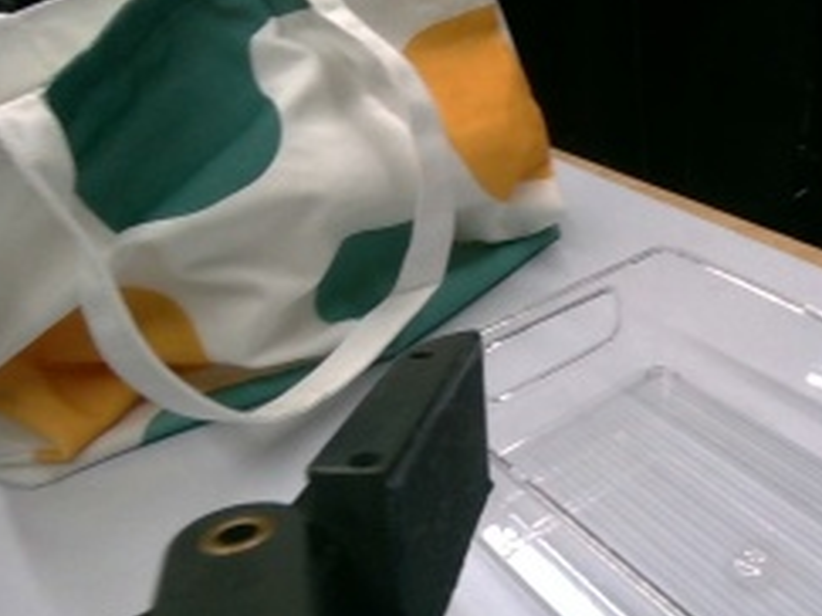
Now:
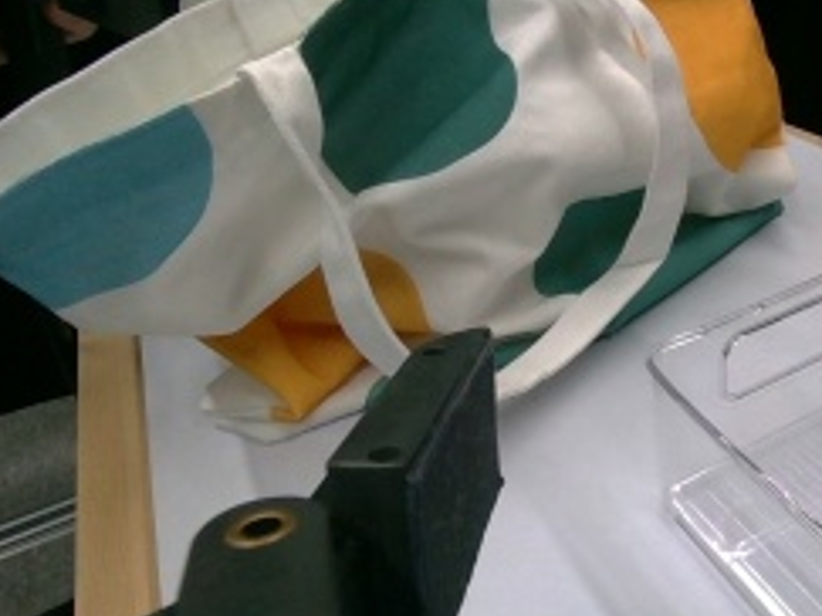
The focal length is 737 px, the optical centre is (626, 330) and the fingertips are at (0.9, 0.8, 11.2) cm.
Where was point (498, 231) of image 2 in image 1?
[272, 264]
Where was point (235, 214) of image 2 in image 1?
out of view
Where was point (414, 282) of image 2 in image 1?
[187, 316]
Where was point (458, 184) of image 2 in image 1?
[226, 220]
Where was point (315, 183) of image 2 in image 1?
[68, 225]
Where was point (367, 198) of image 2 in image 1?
[131, 236]
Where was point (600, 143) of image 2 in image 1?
[367, 180]
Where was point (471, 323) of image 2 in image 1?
[252, 352]
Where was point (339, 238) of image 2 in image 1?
[98, 277]
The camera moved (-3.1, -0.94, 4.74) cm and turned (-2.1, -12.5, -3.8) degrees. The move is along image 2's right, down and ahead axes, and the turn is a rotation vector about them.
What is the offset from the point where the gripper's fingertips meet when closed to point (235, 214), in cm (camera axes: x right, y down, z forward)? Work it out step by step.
Match in image 1: out of view, so can't triangulate
Estimated depth ~ 28.6 cm
Right of the camera = (x - centre x) * depth / focal length = (235 - 626) * 28.6 / 737 = -15.2 cm
Down from the camera = (y - centre y) * depth / focal length = (214 - 330) * 28.6 / 737 = -4.5 cm
Offset = (right, down, depth) - fingertips = (-15.2, -4.5, 28.6) - (0.9, 0.8, 11.2) = (-16.1, -5.3, 17.4) cm
Would closing now pinch that exact spot? no
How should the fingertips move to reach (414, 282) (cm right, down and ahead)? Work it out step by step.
Match in image 1: (187, 316)
Lens distortion: small, but the point shifts too little to triangulate reliably
Estimated depth ~ 34.8 cm
Right of the camera = (x - centre x) * depth / focal length = (414 - 626) * 34.8 / 737 = -10.0 cm
Down from the camera = (y - centre y) * depth / focal length = (282 - 330) * 34.8 / 737 = -2.3 cm
Offset = (right, down, depth) - fingertips = (-10.0, -2.3, 34.8) - (0.9, 0.8, 11.2) = (-10.9, -3.1, 23.6) cm
Would closing now pinch that exact spot? no
